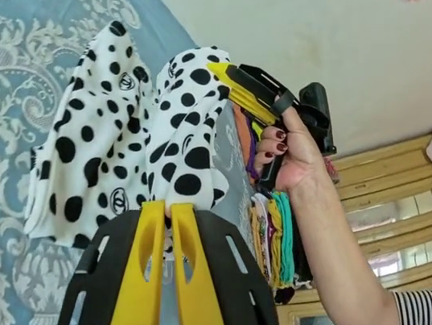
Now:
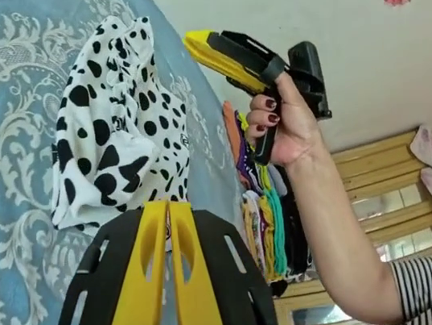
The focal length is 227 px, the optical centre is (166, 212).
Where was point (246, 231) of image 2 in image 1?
[253, 236]
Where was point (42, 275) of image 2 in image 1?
[11, 283]
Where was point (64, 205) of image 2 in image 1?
[38, 213]
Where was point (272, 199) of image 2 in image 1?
[281, 204]
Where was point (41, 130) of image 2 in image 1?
[18, 135]
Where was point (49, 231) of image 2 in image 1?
[21, 239]
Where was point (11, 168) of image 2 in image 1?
out of view
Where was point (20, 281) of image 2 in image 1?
out of view
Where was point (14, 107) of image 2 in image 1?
out of view
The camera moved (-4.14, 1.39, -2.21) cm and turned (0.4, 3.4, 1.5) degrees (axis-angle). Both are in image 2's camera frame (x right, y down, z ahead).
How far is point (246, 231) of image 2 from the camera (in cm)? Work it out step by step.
Match in image 1: (253, 236)
Lens distortion: small
Without the rotation = (253, 236) rotated by (-0.4, -3.4, -1.5) degrees = (239, 235)
Parallax in x = 239 - 246 = -7 px, too small to triangulate
Depth by eye ≈ 104.5 cm
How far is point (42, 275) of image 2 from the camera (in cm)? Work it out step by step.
Match in image 1: (11, 283)
Lens distortion: too large to triangulate
Depth by eye ≈ 20.0 cm
